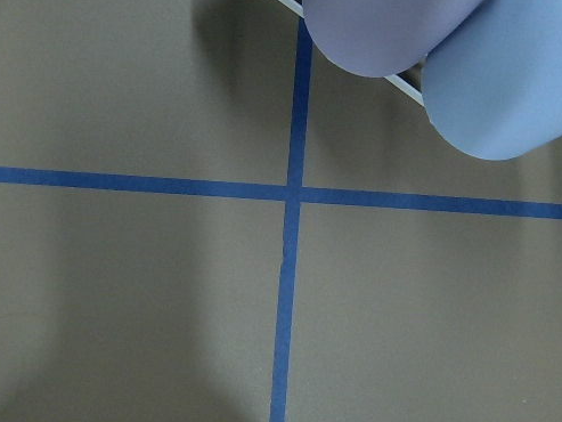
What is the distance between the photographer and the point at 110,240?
1.125 feet

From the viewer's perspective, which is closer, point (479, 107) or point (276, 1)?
point (479, 107)

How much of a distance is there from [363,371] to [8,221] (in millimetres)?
251

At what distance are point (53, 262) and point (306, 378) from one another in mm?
182

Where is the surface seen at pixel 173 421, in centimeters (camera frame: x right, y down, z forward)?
(-7.1, 13.9, 34.8)

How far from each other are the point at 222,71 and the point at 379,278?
168mm

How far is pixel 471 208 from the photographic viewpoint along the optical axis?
34.4 cm

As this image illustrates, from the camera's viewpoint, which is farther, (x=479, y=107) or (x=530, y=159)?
(x=530, y=159)

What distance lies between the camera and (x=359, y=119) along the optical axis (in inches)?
13.41

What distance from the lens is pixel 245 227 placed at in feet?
1.126

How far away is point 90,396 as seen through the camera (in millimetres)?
347

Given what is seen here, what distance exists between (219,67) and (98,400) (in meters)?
0.231

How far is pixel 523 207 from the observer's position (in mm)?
344

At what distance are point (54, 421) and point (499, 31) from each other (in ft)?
1.134

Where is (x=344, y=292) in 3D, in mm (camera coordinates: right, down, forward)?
(42, 53, 345)

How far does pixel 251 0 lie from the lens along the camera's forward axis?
1.106 ft

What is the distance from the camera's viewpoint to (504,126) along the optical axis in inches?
9.28

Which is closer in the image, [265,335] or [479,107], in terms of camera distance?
[479,107]

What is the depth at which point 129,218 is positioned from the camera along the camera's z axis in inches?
13.48

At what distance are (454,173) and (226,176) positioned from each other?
0.486ft

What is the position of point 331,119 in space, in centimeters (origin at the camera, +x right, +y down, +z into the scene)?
(3.2, -5.9, 34.1)
